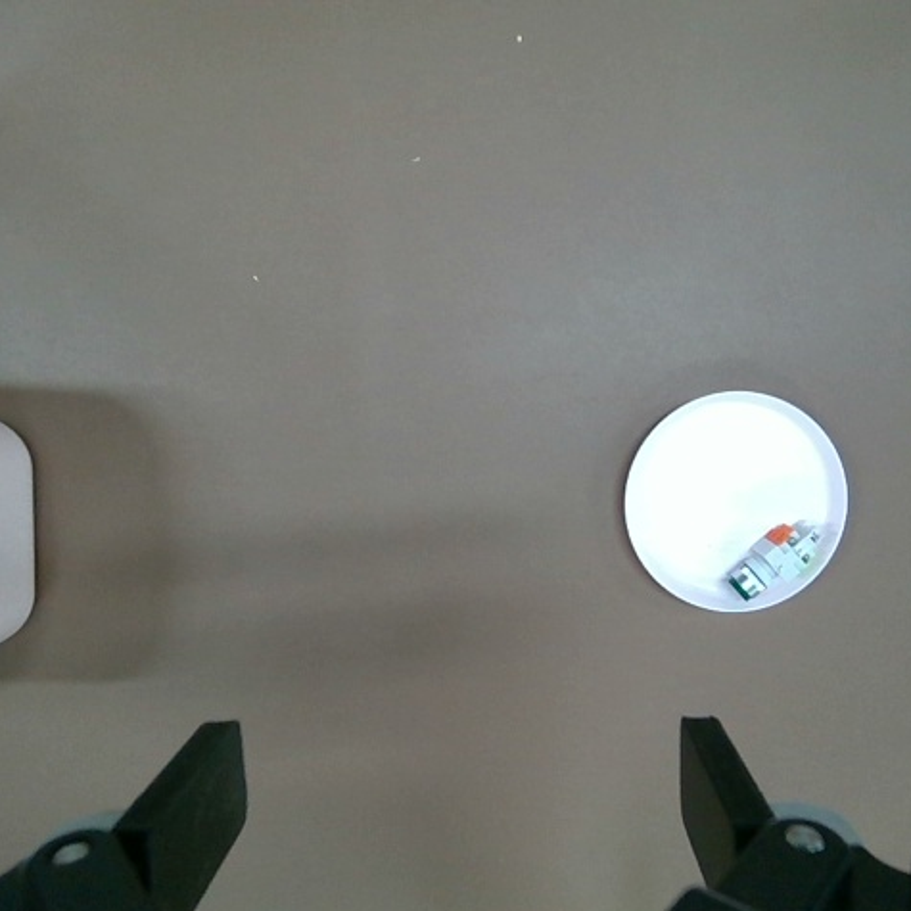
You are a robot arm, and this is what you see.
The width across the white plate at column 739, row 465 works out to 184 mm.
